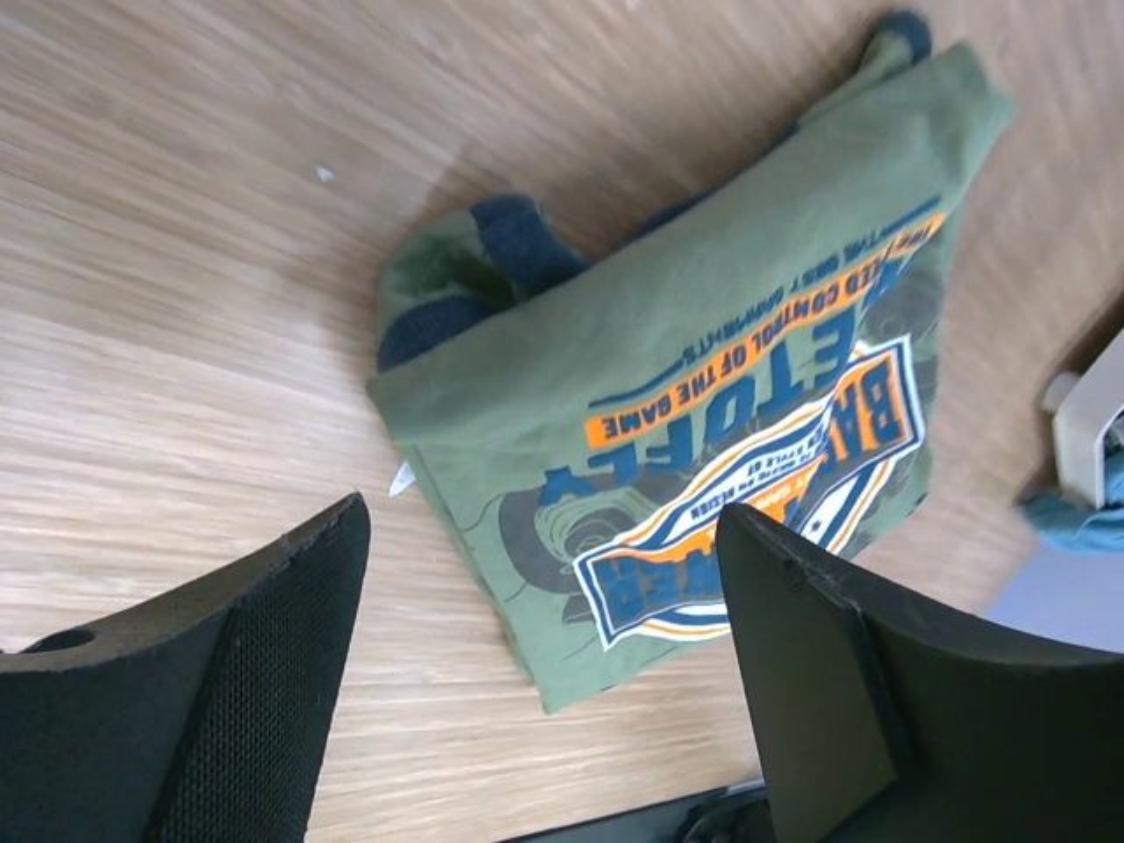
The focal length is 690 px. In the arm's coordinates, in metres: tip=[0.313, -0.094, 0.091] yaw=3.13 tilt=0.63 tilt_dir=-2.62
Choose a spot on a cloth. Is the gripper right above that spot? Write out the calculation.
Cloth: pixel (743, 355)
Where the gripper would land: (466, 425)
Offset right in the image ≈ 0.082 m
Offset up in the image ≈ 0.004 m
Image right, in the arm's axes = (cos(yaw), sin(yaw)) = (cos(3.13), sin(3.13)) = (-1.000, 0.012)
Image up, in the arm's axes = (-sin(yaw), cos(yaw)) = (-0.012, -1.000)
Move = offset right × image right + offset up × image up = 0.082 × (-1.000, 0.012) + 0.004 × (-0.012, -1.000) = (-0.082, -0.003) m
New position = tip + move = (0.313, -0.094) + (-0.082, -0.003) = (0.231, -0.097) m
Length of the move = √((-0.082)² + (-0.003)²) = 0.082 m
Lined up (within 0.02 m)? 0.082 ≥ 0.02, so no
